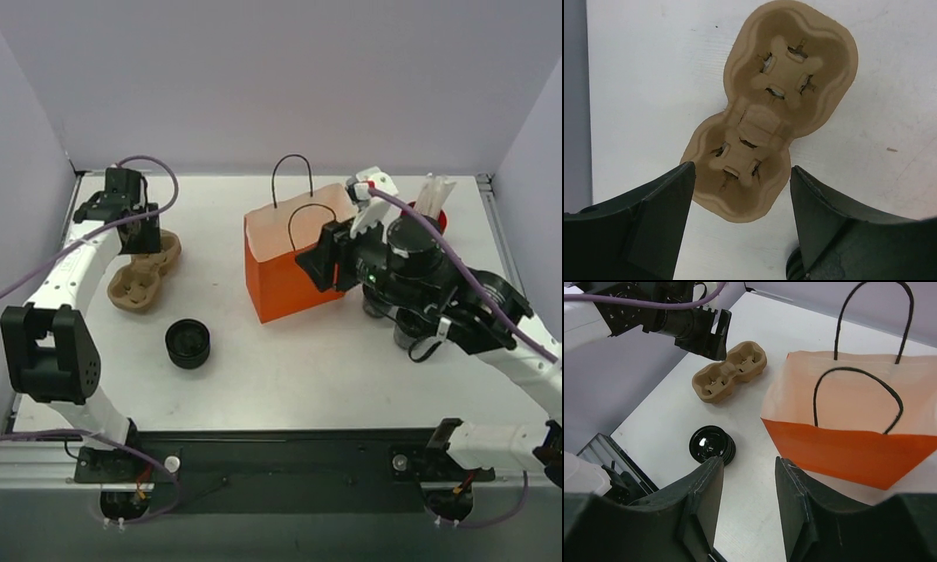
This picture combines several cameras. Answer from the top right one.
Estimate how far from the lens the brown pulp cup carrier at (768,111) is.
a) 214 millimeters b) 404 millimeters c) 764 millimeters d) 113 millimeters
a) 214 millimeters
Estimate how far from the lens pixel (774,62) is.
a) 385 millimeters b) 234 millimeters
b) 234 millimeters
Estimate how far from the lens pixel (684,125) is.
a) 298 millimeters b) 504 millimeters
a) 298 millimeters
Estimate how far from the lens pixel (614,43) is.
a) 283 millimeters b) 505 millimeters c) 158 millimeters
a) 283 millimeters
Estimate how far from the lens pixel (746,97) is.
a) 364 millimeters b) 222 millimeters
b) 222 millimeters
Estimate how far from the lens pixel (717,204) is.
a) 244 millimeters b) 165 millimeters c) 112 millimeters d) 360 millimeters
a) 244 millimeters
